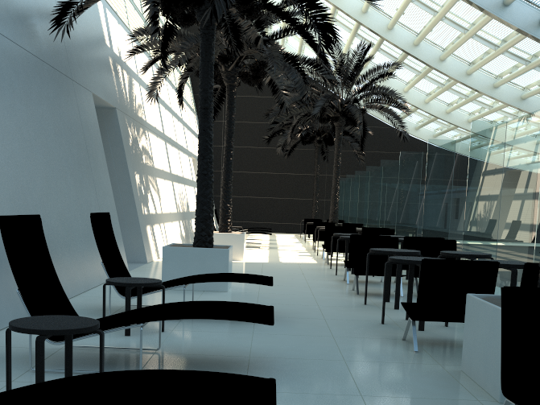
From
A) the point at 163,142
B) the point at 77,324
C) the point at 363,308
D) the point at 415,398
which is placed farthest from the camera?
the point at 163,142

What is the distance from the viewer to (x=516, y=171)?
9863 mm

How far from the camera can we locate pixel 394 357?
20.1 feet

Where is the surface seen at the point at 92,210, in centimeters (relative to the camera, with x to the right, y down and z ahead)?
(-282, 13, 1116)

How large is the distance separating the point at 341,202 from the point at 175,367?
25.2m

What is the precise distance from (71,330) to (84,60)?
955cm

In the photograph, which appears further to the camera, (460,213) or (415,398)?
(460,213)

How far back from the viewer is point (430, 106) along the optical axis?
2909cm

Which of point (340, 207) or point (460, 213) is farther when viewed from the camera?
point (340, 207)

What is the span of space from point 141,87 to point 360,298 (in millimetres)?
10762

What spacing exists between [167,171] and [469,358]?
16.1 meters

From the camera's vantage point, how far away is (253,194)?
3568cm

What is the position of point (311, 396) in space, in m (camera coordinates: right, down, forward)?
(0.28, 1.34, 4.72)

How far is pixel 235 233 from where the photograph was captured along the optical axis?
16510mm

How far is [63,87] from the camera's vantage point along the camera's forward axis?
11043 millimetres

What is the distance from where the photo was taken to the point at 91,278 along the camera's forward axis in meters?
10.3

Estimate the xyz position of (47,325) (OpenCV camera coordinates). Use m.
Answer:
(-1.37, 0.76, 4.24)

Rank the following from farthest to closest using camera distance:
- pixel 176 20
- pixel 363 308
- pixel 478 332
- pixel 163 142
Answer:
pixel 163 142
pixel 176 20
pixel 363 308
pixel 478 332

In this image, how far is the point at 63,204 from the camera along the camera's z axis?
31.7 ft

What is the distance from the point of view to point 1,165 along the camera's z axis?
7684mm

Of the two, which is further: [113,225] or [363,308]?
[113,225]

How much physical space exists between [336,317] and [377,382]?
3.14 meters

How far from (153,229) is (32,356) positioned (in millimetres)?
10828
